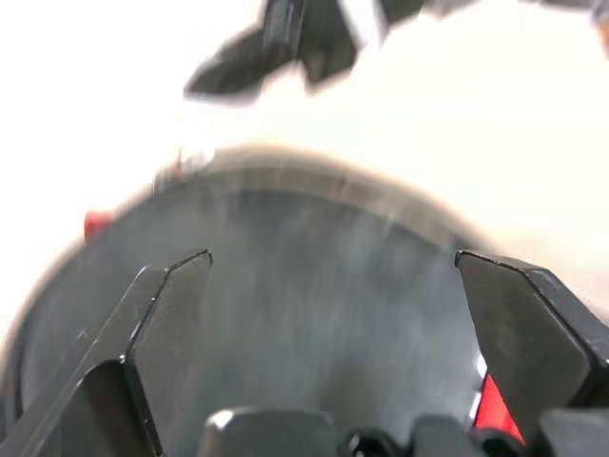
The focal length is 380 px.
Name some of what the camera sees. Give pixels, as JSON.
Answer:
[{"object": "case", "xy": [324, 324]}]

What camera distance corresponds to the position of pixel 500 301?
88 mm

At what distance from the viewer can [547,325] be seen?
0.072 meters

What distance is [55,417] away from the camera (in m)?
0.054

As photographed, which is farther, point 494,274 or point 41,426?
point 494,274

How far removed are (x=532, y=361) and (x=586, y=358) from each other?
0.015m

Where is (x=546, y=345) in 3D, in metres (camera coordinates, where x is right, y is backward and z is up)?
(0.047, -0.072, -0.022)

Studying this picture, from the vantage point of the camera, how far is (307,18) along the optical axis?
0.183 metres

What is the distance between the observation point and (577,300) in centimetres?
7.4

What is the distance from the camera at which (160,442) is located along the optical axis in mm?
70

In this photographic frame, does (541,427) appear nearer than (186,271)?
Yes

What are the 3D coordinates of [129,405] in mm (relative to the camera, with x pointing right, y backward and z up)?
(-30, -64, -30)

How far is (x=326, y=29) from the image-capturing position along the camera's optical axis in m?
0.187

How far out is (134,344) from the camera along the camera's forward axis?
2.56 inches
